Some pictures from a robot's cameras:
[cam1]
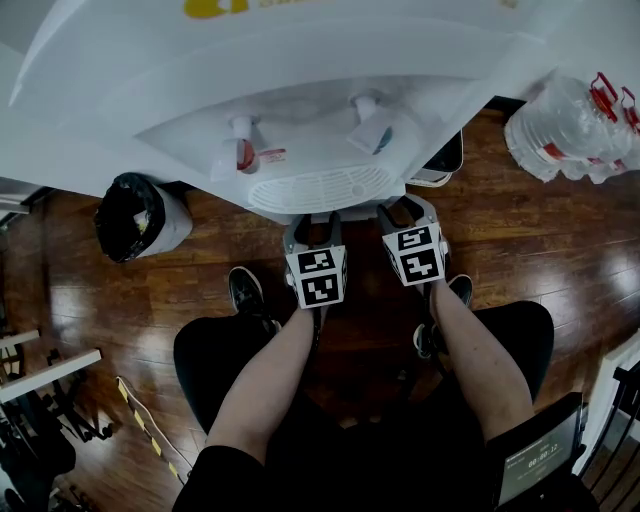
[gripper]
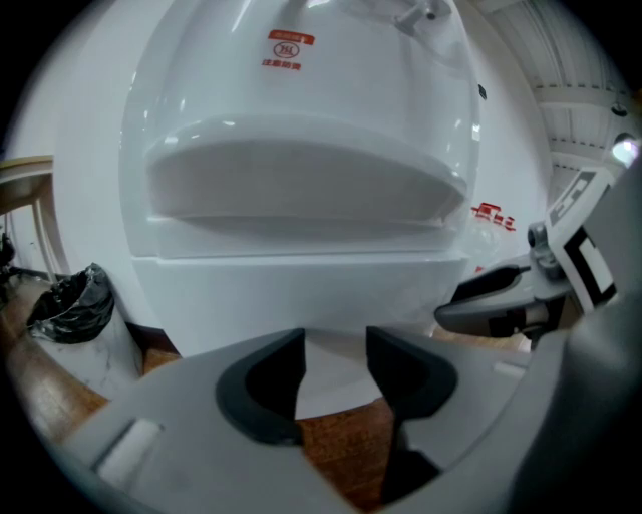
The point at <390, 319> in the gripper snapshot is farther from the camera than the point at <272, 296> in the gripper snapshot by 2.1 cm.
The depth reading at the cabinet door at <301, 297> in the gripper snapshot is 10.1 cm.
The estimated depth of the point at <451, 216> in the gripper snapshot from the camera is 11.1 cm.
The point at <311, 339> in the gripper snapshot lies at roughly 10.9 cm from the camera.
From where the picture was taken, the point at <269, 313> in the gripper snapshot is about 10.0 cm away.
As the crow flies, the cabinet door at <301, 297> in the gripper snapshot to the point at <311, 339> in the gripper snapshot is 3.9 cm.
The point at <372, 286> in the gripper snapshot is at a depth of 10.8 cm.
